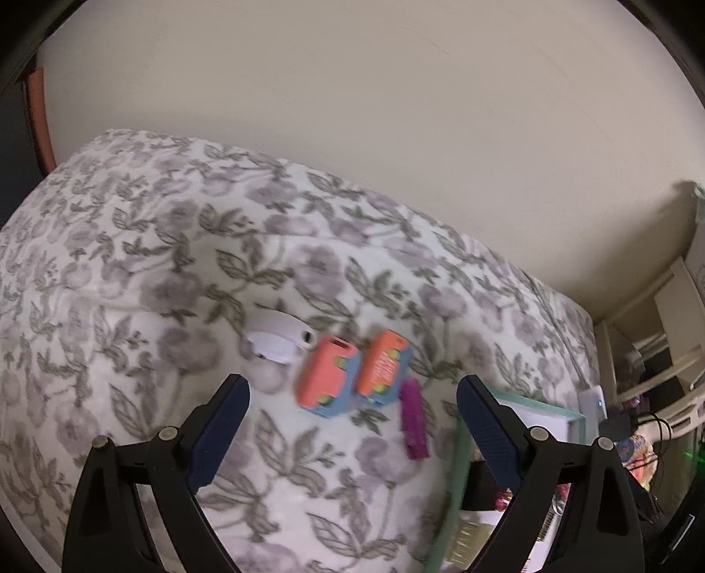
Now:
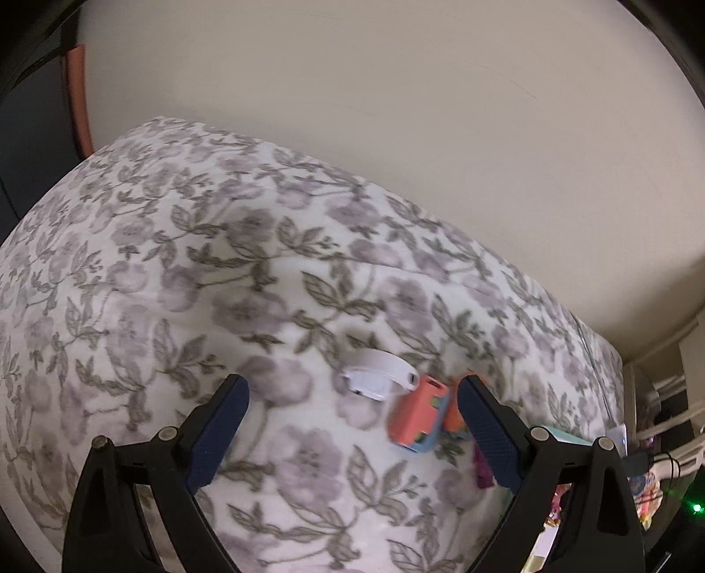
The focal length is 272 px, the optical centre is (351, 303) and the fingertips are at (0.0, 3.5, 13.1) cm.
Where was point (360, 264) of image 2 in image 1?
[270, 236]
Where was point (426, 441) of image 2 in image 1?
[334, 404]
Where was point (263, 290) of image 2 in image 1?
[182, 271]
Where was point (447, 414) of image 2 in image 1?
[360, 376]
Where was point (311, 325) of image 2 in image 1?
[220, 297]
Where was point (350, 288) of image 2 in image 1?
[260, 260]
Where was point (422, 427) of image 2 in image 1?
[327, 390]
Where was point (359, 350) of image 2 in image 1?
[259, 314]
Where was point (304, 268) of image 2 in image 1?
[218, 247]
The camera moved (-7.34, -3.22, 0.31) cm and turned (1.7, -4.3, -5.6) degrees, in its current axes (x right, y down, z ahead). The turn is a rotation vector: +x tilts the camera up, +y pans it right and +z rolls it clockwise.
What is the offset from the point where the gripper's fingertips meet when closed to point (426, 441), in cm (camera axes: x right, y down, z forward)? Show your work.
Same point in image 1: (334, 404)
Lens distortion: too large to triangulate
Depth by eye ≈ 21.1 cm
Right of the camera ≈ 6.6 cm
Down from the camera ≈ 12.2 cm
Offset = (right, down, depth) − fingertips = (6.6, 12.2, 21.1) − (0.0, 3.5, 13.1) = (6.6, 8.7, 8.0) cm
Between the fingers? no
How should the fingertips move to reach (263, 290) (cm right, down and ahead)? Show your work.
Same point in image 1: (182, 271)
Lens distortion: too large to triangulate
Depth by eye ≈ 26.6 cm
Right of the camera ≈ -9.0 cm
Down from the camera ≈ -1.3 cm
Offset = (right, down, depth) − fingertips = (-9.0, -1.3, 26.6) − (0.0, 3.5, 13.1) = (-9.0, -4.8, 13.5) cm
Between the fingers? no
